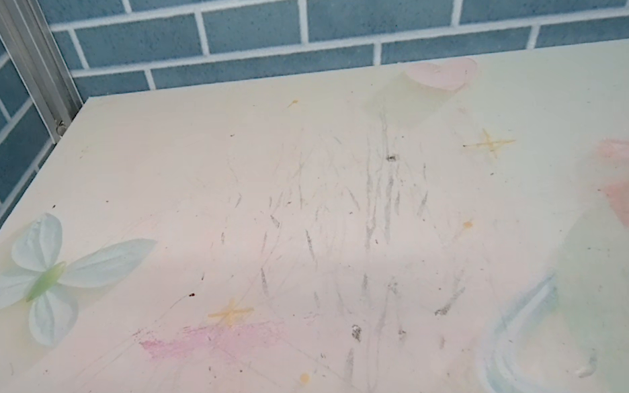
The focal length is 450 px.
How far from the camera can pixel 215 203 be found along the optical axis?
0.991 feet

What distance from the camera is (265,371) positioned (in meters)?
0.20

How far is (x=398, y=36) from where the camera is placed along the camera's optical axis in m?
0.44

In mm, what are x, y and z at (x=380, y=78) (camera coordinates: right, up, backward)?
(49, 83, -400)

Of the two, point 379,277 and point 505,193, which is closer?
point 379,277

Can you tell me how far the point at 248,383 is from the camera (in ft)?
0.65

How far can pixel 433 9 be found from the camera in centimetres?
42.7

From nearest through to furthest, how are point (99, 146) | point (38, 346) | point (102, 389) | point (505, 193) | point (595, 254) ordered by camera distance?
point (102, 389)
point (38, 346)
point (595, 254)
point (505, 193)
point (99, 146)

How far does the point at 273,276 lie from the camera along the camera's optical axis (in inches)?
9.78

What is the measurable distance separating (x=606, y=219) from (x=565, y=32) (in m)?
0.22

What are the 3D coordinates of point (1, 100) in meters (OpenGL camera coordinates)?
(-0.282, 0.080, -0.395)

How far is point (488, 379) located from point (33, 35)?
45.4 centimetres

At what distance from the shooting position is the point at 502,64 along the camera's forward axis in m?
0.40

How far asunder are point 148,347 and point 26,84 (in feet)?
1.09

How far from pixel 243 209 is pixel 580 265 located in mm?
187

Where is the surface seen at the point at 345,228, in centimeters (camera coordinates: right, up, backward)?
(1.7, -2.0, -27.4)

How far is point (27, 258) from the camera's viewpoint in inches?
10.76

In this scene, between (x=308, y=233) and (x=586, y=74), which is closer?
(x=308, y=233)

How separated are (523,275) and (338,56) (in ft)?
0.90

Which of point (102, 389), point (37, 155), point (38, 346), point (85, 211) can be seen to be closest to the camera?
point (102, 389)

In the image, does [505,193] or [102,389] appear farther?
[505,193]

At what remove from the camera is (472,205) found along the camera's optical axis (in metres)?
0.28

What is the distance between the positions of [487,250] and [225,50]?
0.30 meters
